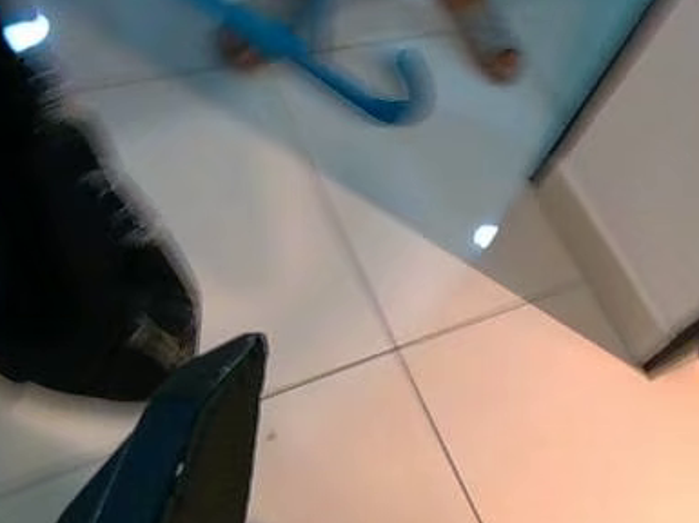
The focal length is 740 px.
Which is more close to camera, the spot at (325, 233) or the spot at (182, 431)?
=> the spot at (182, 431)
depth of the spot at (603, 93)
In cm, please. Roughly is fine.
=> 99 centimetres
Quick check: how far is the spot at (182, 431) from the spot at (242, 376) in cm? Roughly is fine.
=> 2 centimetres
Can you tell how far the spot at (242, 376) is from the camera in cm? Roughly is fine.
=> 10 centimetres
